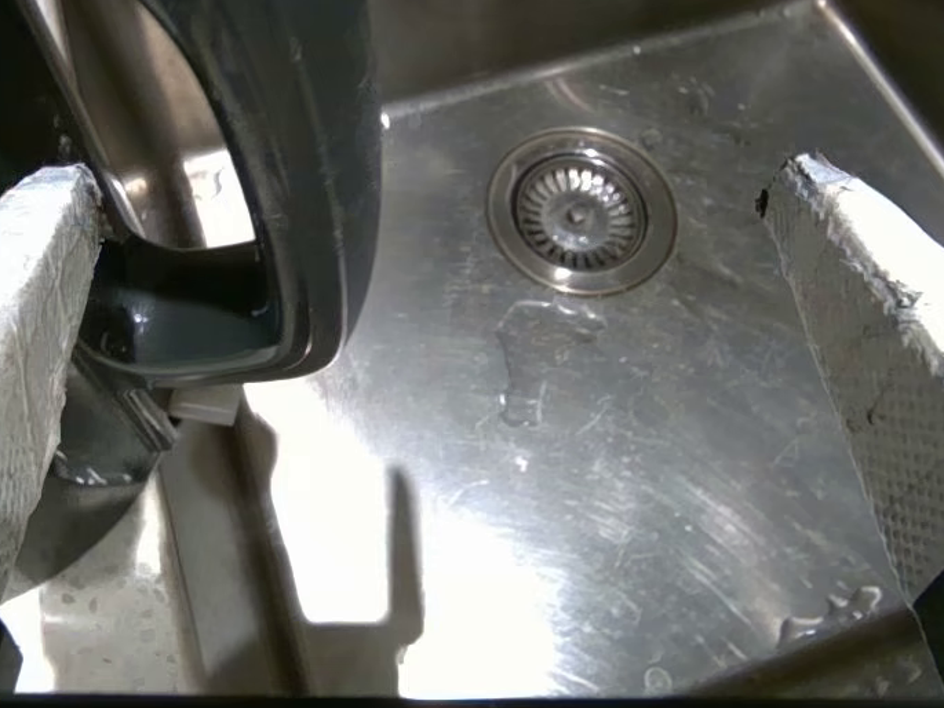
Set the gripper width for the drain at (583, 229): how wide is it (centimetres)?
11.7 centimetres
